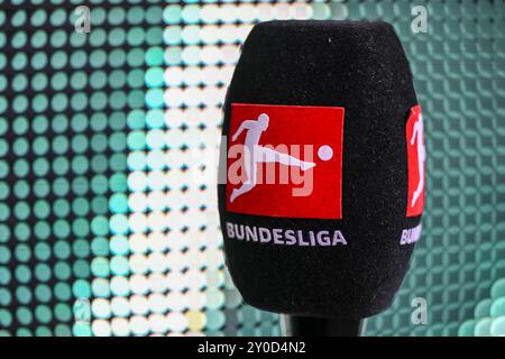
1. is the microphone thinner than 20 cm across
Yes
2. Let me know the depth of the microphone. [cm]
48.8 cm
